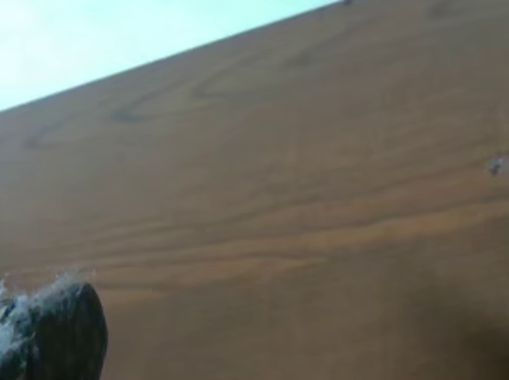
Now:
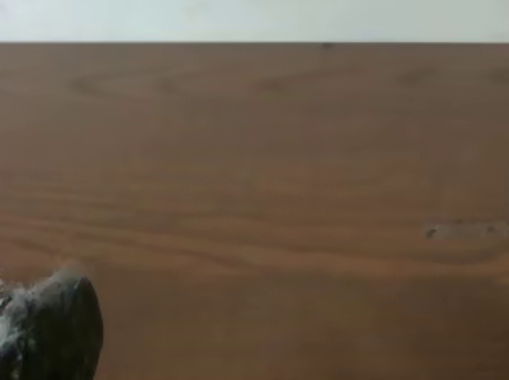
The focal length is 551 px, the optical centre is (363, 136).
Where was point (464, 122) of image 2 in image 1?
[506, 39]
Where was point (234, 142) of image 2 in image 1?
[274, 130]
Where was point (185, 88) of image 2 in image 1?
[217, 89]
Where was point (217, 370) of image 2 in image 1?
[304, 369]
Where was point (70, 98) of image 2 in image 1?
[115, 132]
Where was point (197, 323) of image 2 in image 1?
[275, 324]
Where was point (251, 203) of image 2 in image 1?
[303, 187]
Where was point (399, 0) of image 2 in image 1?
out of view
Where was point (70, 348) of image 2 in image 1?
on the gripper
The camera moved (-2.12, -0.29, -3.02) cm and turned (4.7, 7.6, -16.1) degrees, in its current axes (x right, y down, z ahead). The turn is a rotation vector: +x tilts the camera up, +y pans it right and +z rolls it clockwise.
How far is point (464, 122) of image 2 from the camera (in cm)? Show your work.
In image 1: (506, 39)
Lens distortion: small
Without the rotation = (506, 39) rotated by (-4.7, -7.6, 16.1) degrees = (444, 118)
Disparity in x = 444 - 464 = -20 px
Pixels from centre = 444 - 363 = 81 px
Depth = (focal length * move right - pixels from centre * move ahead) / disparity = (551 * (-2.12) - 81 * (-3.02)) / (-20) = (-1168.12 - (-244.62)) / (-20) = -923.5 / (-20) = 46.2 cm
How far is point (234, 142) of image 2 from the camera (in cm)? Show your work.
In image 1: (274, 130)
Lens distortion: small
Without the rotation = (274, 130) rotated by (-4.7, -7.6, 16.1) degrees = (197, 140)
Disparity in x = 197 - 234 = -37 px
Pixels from centre = 197 - 363 = -166 px
Depth = (focal length * move right - pixels from centre * move ahead) / disparity = (551 * (-2.12) - (-166) * (-3.02)) / (-37) = (-1168.12 - 501.32) / (-37) = -1669.44 / (-37) = 45.1 cm
